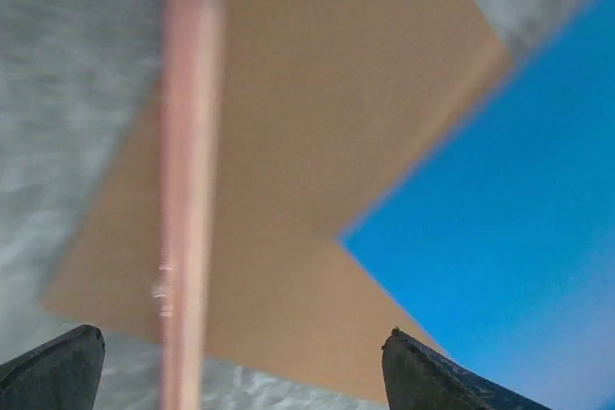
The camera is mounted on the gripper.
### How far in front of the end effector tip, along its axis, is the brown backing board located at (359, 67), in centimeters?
The brown backing board located at (359, 67): 22.6 centimeters.

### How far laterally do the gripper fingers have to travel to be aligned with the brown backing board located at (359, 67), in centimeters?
6.7 centimeters right or so.

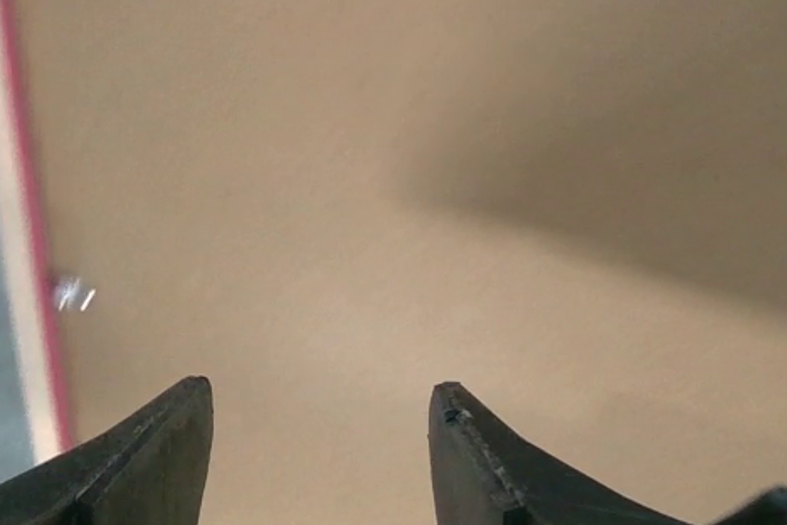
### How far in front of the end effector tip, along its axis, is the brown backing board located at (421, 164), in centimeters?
The brown backing board located at (421, 164): 7.2 centimeters.

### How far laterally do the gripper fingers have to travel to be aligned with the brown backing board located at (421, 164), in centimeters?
2.5 centimeters right or so.

